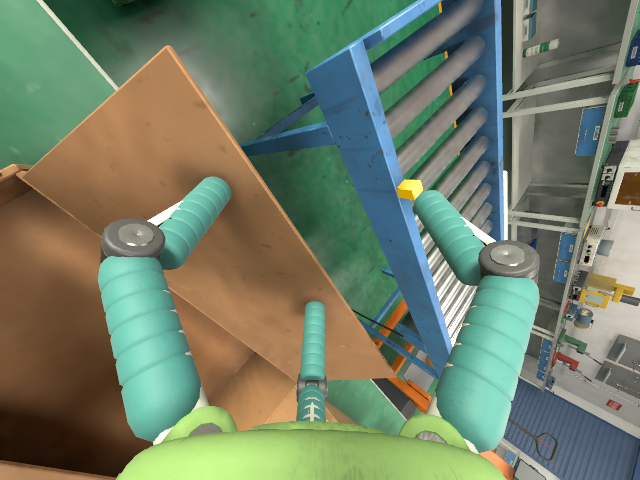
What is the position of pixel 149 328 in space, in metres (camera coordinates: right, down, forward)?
(-0.039, 0.020, 0.053)

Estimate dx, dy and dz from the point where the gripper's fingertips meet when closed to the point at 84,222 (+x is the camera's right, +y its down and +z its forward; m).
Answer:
(-0.139, -0.011, 0.008)

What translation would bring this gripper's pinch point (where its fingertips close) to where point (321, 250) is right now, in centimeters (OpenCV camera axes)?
(0.9, 6.3, 129.0)

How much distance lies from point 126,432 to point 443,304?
0.835 metres

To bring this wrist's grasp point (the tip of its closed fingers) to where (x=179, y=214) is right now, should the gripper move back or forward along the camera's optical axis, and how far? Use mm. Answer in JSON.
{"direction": "back", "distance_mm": 51}

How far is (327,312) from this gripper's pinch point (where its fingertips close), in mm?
66

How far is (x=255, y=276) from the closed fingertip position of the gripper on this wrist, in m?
0.053

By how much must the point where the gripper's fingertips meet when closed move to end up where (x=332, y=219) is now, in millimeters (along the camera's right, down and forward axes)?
(76, -126, 1287)

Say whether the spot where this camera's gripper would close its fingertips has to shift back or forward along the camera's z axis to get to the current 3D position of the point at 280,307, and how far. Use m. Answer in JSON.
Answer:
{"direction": "forward", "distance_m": 0.044}

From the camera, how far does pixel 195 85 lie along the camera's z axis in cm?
8.4

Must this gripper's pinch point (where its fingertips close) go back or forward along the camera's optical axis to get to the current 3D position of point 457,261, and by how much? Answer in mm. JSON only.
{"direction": "back", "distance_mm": 53}

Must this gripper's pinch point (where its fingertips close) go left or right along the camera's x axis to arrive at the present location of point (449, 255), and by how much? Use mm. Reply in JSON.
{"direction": "right", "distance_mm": 45}

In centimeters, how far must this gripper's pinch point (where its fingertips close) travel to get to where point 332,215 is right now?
129.1

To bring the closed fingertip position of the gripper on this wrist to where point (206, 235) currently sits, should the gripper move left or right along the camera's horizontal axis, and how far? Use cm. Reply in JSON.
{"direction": "left", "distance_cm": 6.5}

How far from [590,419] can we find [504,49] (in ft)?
25.919

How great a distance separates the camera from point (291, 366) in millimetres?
250

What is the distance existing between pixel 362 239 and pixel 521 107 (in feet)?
7.299

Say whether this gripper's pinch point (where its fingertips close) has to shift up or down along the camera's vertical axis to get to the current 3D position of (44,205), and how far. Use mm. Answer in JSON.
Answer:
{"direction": "up", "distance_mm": 29}

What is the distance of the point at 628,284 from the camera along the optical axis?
10.369ft

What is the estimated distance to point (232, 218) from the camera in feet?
0.401
